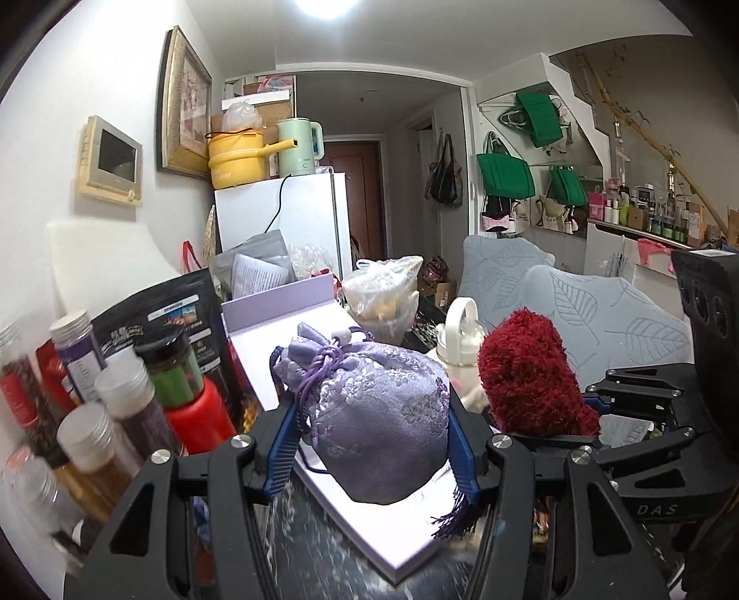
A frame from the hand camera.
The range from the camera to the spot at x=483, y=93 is 1.459 m.
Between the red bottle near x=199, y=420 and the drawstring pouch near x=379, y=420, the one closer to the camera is the drawstring pouch.
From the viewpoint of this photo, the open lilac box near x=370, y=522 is 0.272 m away.
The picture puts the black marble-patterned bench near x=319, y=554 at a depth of 0.233 m.
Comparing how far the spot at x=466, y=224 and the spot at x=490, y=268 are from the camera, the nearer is the spot at x=490, y=268.
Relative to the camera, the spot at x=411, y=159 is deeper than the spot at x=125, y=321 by 2.679 m.
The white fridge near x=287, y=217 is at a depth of 0.994 m.
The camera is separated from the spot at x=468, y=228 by 1.955 m.
